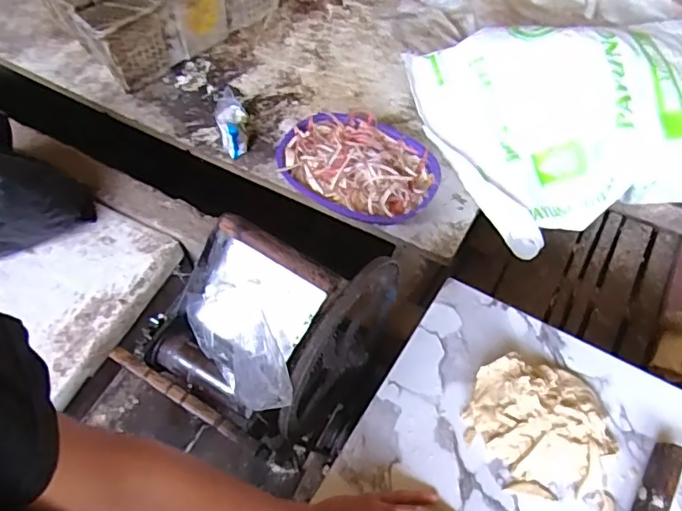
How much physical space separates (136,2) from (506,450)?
4.145ft

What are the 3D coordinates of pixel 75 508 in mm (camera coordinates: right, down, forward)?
(-165, 158, 335)

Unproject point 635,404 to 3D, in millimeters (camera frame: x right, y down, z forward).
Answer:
(360, 183, 638)

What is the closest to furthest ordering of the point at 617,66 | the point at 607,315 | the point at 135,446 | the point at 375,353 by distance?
1. the point at 135,446
2. the point at 375,353
3. the point at 617,66
4. the point at 607,315

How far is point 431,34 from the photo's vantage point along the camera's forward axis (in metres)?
1.303

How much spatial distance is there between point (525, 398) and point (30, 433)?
49.6 cm

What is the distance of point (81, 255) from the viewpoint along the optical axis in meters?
1.062

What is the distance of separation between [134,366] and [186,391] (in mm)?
73

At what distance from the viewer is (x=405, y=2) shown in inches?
54.13

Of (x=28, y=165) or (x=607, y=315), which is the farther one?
(x=607, y=315)

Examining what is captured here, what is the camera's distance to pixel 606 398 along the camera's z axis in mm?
650

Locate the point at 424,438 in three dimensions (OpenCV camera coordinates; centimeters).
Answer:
(9.9, 21.7, 62.7)

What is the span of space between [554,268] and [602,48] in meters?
0.435

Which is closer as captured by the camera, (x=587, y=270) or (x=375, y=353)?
(x=375, y=353)

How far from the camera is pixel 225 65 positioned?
1.264 metres

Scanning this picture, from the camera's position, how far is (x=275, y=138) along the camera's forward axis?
1172 mm

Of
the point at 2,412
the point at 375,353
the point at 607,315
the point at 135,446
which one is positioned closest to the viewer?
the point at 2,412

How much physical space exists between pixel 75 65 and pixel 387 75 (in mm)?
652

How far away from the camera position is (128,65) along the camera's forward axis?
1.180m

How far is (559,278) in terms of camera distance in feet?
3.885

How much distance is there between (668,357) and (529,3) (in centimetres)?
88.5

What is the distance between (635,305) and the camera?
1150 millimetres

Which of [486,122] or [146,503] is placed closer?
[146,503]
